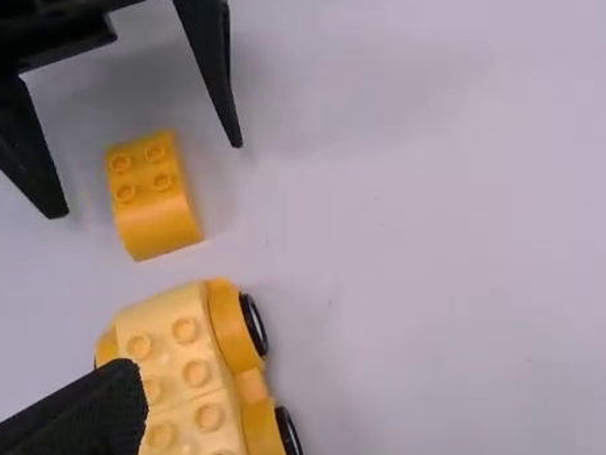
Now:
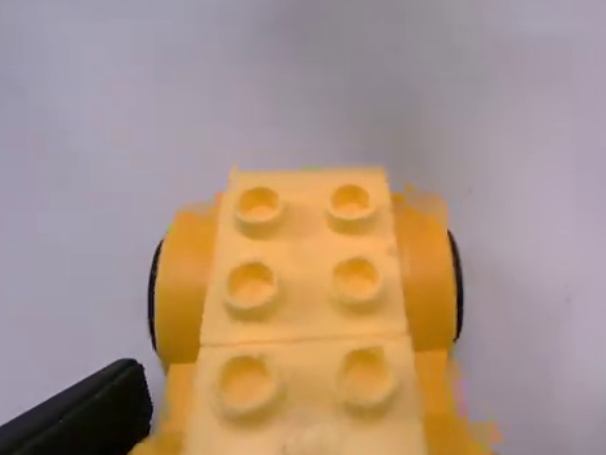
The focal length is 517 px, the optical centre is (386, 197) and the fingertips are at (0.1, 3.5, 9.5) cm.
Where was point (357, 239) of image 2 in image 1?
[191, 345]
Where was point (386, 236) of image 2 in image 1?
[205, 338]
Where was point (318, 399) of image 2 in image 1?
[189, 431]
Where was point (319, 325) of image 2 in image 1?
[183, 397]
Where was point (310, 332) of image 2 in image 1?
[179, 402]
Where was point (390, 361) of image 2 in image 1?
[216, 404]
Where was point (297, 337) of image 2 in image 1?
[174, 405]
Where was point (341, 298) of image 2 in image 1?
[190, 382]
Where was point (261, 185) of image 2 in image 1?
[135, 335]
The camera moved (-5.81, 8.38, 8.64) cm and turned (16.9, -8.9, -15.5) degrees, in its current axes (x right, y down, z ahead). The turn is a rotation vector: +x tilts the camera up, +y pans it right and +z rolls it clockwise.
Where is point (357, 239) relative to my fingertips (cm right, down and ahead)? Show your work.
Same point in image 1: (191, 345)
Lens distortion: small
With the camera's turn undone = (191, 345) rotated by (-16.9, 8.9, 15.5) degrees = (205, 461)
Disparity in y = 461 - 239 = 222 px
Pixels from centre = 461 - 197 = 264 px
Depth = (focal length * move down - pixels from centre * move ahead) / disparity = (517 * 8.38 - 264 * 8.64) / 222 = (4332.46 - 2280.96) / 222 = 2051.5 / 222 = 9.2 cm
Right of the camera = (x - centre x) * depth / focal length = (357 - 386) * 9.2 / 517 = -0.5 cm
Down from the camera = (y - centre y) * depth / focal length = (239 - 197) * 9.2 / 517 = 0.7 cm
From the fingertips = (right, down, depth) - fingertips = (-0.5, 0.7, 9.2) - (0.1, 3.5, 9.5) = (-0.6, -2.8, -0.3) cm
Would the fingertips close on that exact spot? no
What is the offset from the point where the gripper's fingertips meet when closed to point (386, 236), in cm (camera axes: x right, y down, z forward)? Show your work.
Same point in image 1: (205, 338)
Lens distortion: small
With the camera's turn undone = (205, 338) rotated by (-16.9, 8.9, 15.5) degrees = (221, 458)
Disparity in y = 458 - 236 = 222 px
Pixels from centre = 458 - 197 = 261 px
Depth = (focal length * move down - pixels from centre * move ahead) / disparity = (517 * 8.38 - 261 * 8.64) / 222 = (4332.46 - 2255.04) / 222 = 2077.42 / 222 = 9.4 cm
Right of the camera = (x - centre x) * depth / focal length = (386 - 386) * 9.4 / 517 = 0.0 cm
Down from the camera = (y - centre y) * depth / focal length = (236 - 197) * 9.4 / 517 = 0.7 cm
From the fingertips = (right, down, depth) - fingertips = (0.0, 0.7, 9.4) - (0.1, 3.5, 9.5) = (-0.1, -2.8, -0.1) cm
Would the fingertips close on that exact spot? no
